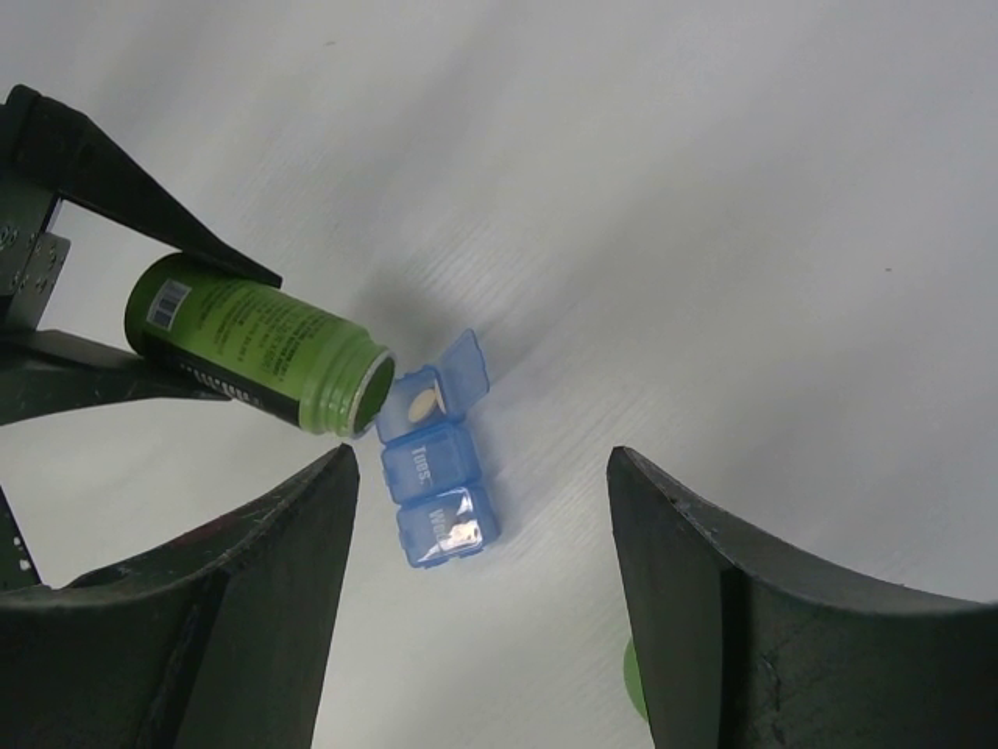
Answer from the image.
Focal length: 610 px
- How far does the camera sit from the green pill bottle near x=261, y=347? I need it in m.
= 0.234
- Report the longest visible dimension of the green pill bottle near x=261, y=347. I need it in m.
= 0.106
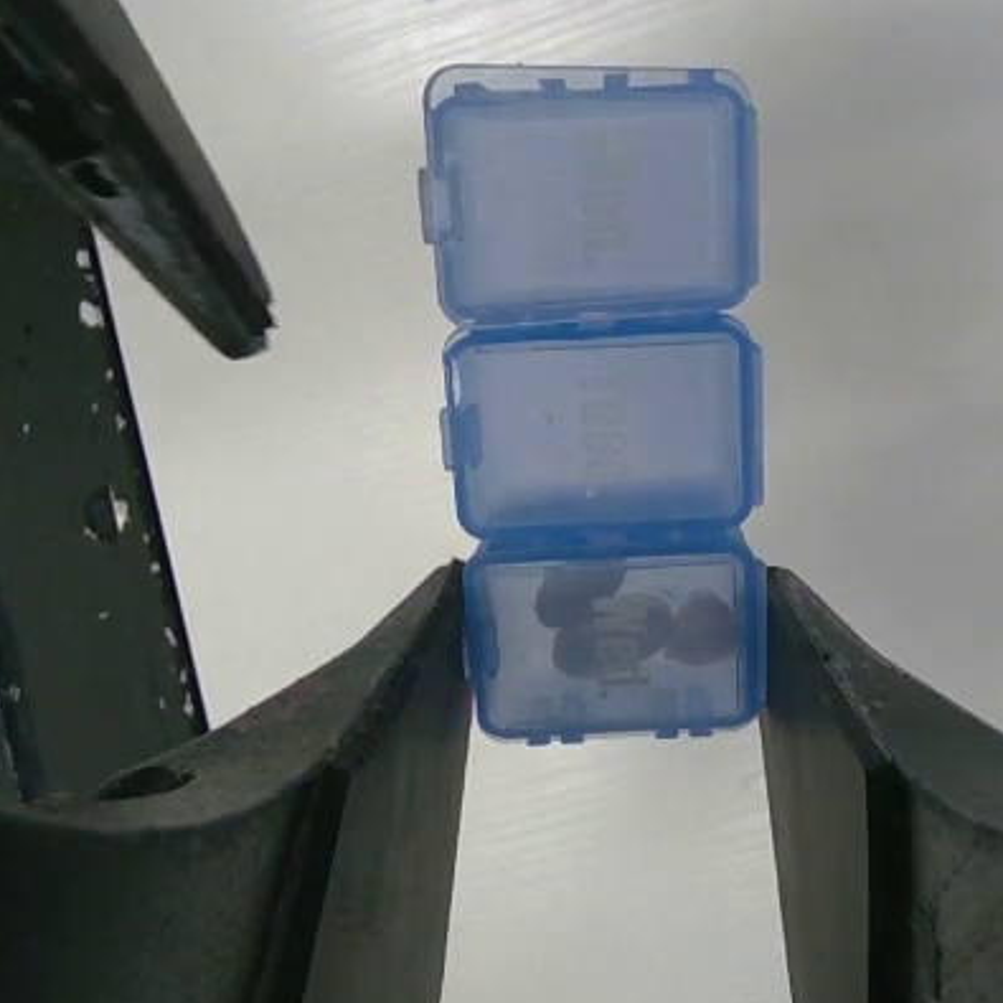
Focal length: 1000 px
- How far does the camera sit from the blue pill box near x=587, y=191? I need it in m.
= 0.118
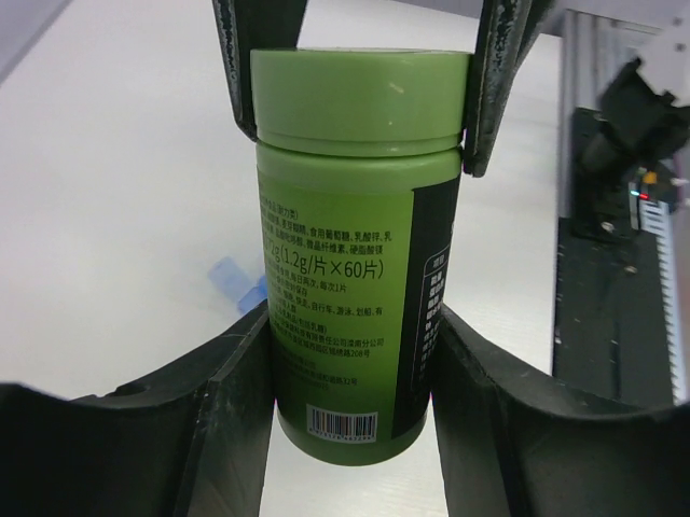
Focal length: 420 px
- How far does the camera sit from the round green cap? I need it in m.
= 0.075
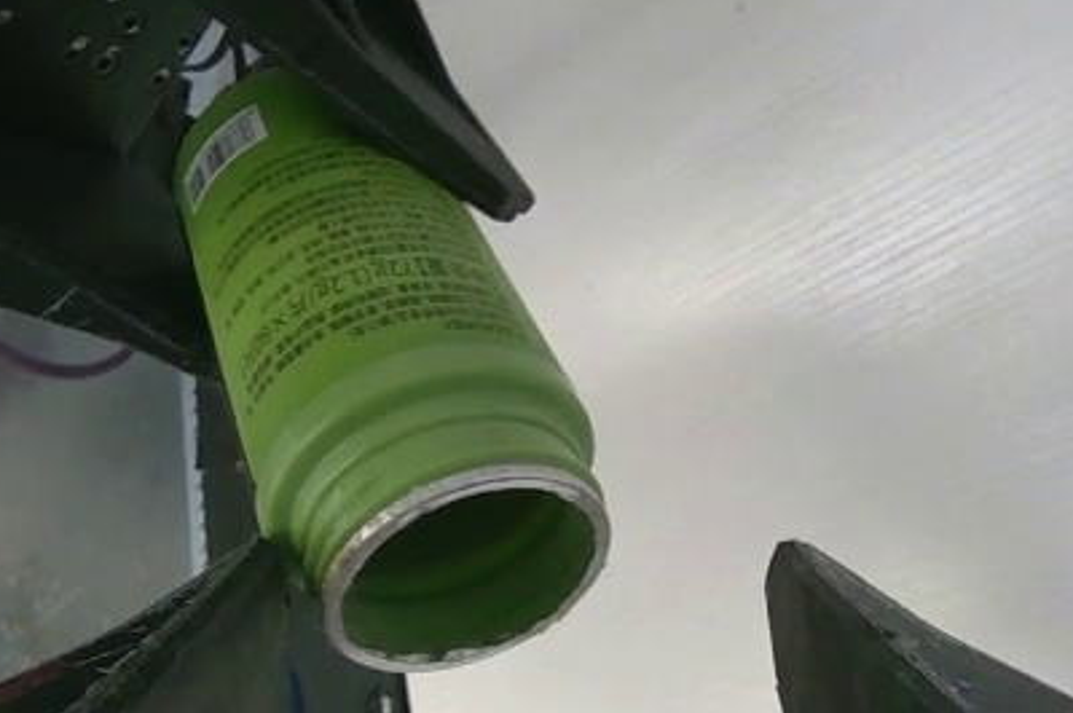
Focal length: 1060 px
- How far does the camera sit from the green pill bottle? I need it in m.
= 0.129
